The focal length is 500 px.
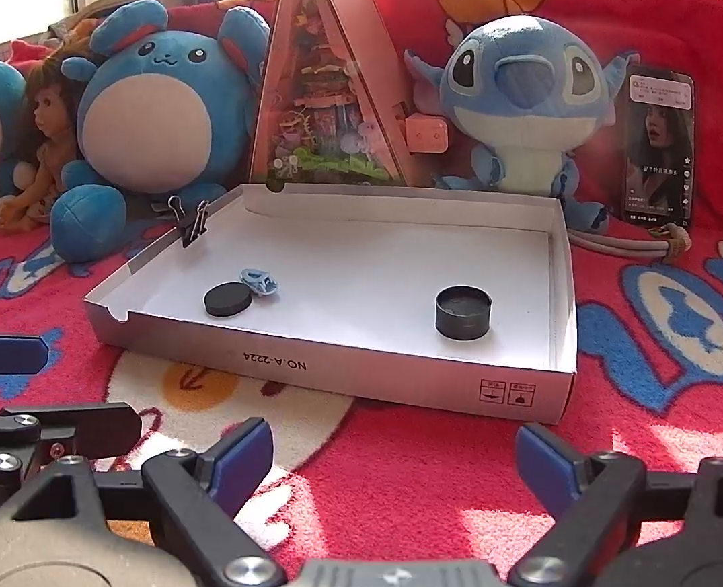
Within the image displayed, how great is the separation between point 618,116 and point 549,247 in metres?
0.170

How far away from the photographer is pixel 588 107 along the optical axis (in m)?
0.368

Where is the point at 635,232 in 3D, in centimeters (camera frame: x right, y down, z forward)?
(24.8, -5.8, 40.7)

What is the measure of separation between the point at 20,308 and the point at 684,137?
64.3cm

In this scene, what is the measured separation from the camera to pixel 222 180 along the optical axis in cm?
50.9

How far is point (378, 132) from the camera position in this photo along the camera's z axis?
430 mm

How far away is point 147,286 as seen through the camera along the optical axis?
35.7cm

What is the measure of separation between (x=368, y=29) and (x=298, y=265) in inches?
9.31

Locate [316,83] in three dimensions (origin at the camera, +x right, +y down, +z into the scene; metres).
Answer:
(-0.045, -0.200, 0.447)

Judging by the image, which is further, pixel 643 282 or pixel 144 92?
pixel 144 92

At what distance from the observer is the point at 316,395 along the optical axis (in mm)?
266

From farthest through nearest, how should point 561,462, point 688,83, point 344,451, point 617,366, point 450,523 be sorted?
1. point 688,83
2. point 617,366
3. point 344,451
4. point 450,523
5. point 561,462

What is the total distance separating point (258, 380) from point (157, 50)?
376 mm

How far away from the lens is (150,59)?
0.440 meters

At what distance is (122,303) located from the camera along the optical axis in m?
0.331

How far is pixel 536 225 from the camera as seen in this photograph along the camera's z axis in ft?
1.337

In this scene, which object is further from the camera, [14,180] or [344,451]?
[14,180]

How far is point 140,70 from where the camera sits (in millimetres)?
436

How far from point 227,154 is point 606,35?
0.406m

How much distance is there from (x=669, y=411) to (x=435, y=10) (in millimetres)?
440

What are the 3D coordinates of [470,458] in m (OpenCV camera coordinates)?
(0.050, 0.077, 0.221)

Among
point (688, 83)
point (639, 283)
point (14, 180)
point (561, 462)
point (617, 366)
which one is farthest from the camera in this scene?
point (14, 180)
